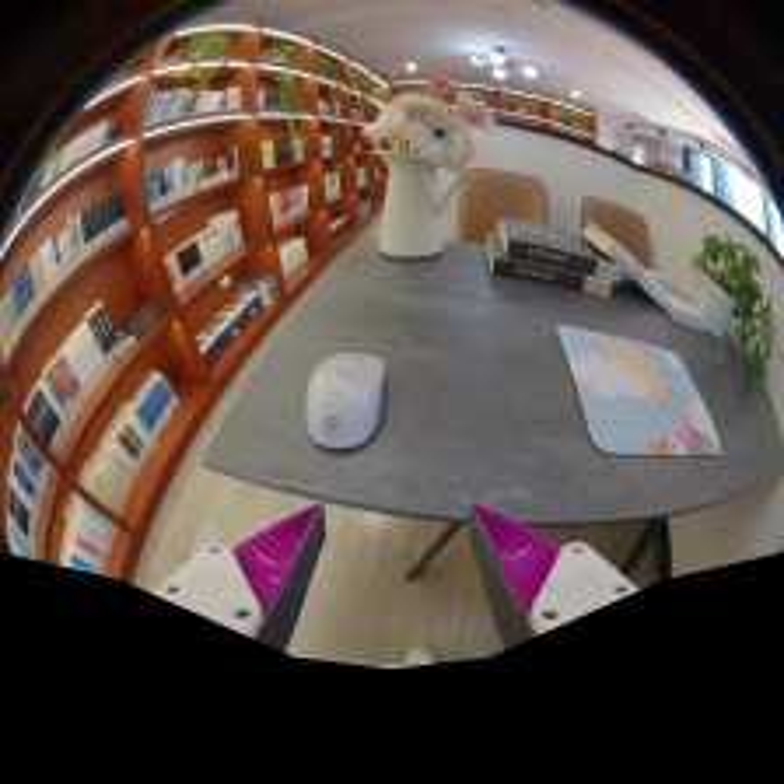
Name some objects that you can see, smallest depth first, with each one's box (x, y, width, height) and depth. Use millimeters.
- white computer mouse: [304, 354, 81, 94]; 246 mm
- black book: [497, 217, 126, 63]; 448 mm
- black book: [486, 234, 126, 64]; 468 mm
- white pitcher vase: [378, 150, 66, 109]; 482 mm
- brown chair: [458, 168, 92, 74]; 1098 mm
- black book: [175, 242, 28, 34]; 1128 mm

